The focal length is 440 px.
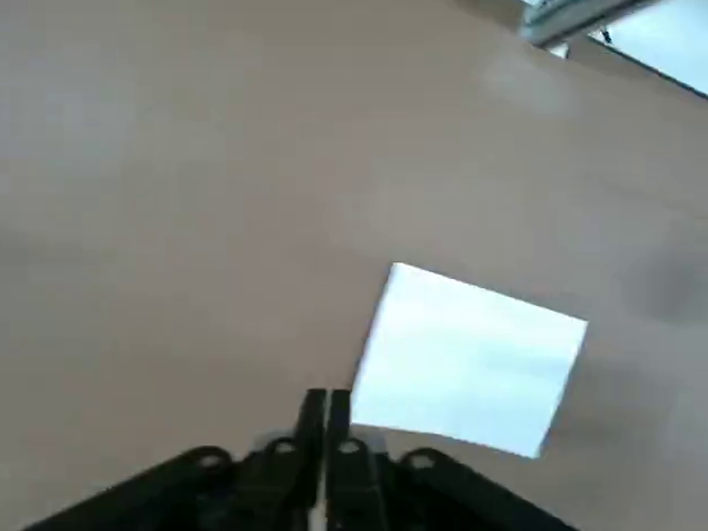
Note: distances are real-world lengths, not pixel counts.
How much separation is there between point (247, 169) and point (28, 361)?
28.6 cm

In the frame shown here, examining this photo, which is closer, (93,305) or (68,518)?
(68,518)

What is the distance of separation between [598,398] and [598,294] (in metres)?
0.145

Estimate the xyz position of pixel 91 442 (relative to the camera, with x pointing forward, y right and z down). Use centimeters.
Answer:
(45.2, -27.5, 18.6)

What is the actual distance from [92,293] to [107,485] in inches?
8.61

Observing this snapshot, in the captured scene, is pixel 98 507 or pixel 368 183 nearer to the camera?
pixel 98 507

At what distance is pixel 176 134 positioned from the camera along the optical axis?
17.16 inches

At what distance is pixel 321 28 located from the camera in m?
0.453

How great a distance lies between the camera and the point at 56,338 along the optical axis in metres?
0.426

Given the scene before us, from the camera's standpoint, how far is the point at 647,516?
630 millimetres

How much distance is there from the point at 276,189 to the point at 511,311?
1.020ft

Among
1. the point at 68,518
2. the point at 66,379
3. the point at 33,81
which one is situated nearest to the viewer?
the point at 68,518

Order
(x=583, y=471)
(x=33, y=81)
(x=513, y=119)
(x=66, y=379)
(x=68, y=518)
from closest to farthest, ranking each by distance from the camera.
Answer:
1. (x=68, y=518)
2. (x=33, y=81)
3. (x=66, y=379)
4. (x=513, y=119)
5. (x=583, y=471)

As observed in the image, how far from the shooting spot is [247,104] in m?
0.447

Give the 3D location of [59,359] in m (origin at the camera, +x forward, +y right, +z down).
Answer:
(0.430, -0.294, 0.094)

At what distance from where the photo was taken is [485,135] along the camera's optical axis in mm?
513

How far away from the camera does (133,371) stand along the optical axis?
1.484 ft

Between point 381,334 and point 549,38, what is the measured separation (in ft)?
1.227

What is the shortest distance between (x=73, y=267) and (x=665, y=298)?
71.8 cm

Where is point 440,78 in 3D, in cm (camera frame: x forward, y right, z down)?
(49.6, 9.8, -21.2)

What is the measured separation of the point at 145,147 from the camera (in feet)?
1.406

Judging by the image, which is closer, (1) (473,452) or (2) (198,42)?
(2) (198,42)

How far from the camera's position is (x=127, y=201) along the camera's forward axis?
43.1cm
